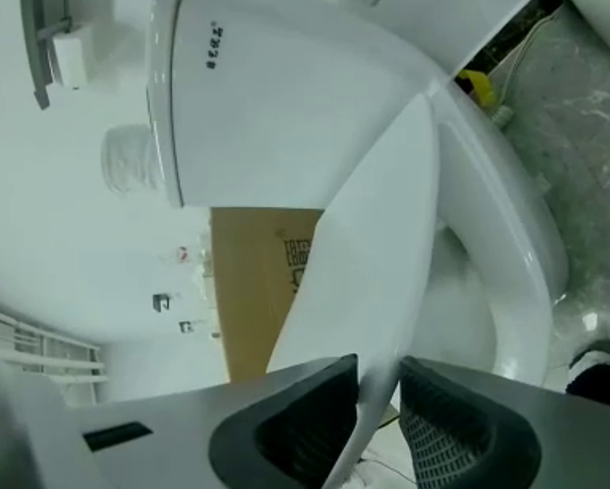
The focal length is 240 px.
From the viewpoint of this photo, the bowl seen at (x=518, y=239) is 16.3 cm away.
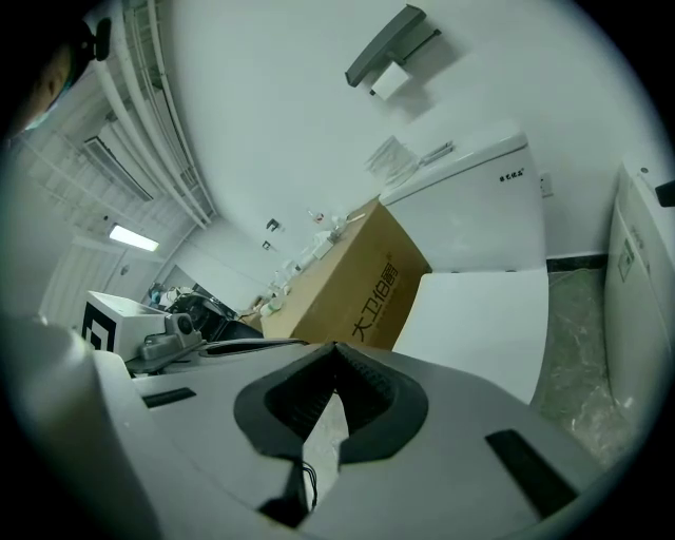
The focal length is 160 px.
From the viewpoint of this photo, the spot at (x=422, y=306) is 43.3 cm away.
